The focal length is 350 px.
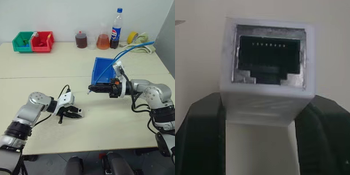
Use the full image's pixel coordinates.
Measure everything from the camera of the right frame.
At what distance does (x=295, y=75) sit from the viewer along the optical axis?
0.083 m

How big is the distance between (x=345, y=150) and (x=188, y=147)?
3.1 cm

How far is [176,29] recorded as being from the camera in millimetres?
128

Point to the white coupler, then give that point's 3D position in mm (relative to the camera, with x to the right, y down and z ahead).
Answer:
[268, 71], at (1, -4, 83)

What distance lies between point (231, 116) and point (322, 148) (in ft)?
0.116

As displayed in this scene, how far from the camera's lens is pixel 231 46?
8.3 cm

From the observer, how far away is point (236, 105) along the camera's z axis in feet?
0.306

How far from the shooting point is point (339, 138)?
0.243 feet

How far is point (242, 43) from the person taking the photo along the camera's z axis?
0.276ft

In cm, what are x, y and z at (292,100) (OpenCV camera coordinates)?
(0.7, 0.3, 8.5)

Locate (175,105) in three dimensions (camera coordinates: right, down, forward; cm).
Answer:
(-2.9, 0.6, 11.7)

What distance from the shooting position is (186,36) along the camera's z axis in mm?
128

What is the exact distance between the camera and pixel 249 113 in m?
0.099
